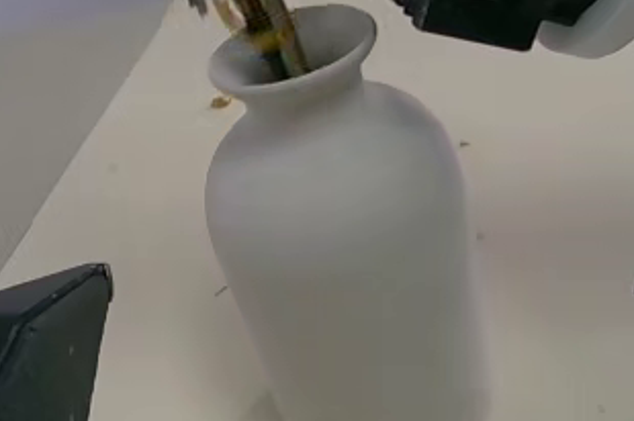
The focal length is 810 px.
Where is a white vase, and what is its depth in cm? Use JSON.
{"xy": [338, 205], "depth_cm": 20.5}
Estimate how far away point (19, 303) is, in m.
0.083
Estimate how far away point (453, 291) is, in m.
0.233
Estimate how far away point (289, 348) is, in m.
0.232
